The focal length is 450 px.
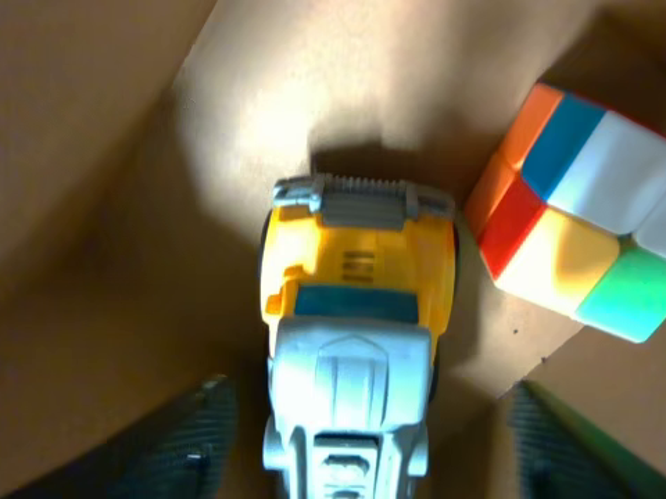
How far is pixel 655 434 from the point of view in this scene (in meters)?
0.129

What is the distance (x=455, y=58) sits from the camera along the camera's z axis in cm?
13.8

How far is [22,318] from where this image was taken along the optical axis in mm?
146

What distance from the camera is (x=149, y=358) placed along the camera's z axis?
0.552ft

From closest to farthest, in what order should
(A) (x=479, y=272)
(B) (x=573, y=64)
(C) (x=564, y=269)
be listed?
(C) (x=564, y=269) < (B) (x=573, y=64) < (A) (x=479, y=272)

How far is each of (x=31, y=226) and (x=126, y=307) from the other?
64 millimetres

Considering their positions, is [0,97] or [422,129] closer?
[0,97]

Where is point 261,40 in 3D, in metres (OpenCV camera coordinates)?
(-0.022, -0.065, 0.141)

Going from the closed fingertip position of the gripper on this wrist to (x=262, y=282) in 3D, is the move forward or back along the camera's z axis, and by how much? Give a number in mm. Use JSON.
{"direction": "forward", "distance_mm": 36}

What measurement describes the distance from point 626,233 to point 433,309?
0.052 meters

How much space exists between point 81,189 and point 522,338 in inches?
6.62

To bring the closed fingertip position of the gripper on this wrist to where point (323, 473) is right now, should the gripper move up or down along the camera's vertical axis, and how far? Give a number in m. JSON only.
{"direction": "down", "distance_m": 0.025}

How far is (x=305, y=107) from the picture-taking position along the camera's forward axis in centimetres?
14.9

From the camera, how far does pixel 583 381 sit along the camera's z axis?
6.48 inches

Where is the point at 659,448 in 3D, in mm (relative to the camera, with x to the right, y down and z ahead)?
(98, 60, 126)

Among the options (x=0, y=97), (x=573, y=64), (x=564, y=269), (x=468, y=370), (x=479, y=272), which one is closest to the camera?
(x=0, y=97)

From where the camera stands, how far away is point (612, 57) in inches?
5.14

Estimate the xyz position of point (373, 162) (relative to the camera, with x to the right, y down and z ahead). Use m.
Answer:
(0.014, -0.030, 0.155)

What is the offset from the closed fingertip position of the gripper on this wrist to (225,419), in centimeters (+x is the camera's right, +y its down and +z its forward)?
(-3.1, 0.3, 0.7)

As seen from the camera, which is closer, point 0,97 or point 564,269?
point 0,97

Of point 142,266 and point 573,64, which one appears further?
point 142,266

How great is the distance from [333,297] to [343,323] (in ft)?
0.034

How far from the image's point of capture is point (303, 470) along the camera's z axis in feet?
0.398

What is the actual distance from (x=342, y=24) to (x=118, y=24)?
0.222 feet

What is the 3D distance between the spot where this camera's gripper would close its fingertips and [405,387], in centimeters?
1.7

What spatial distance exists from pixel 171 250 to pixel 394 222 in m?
0.095

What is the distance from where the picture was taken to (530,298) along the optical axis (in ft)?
0.380
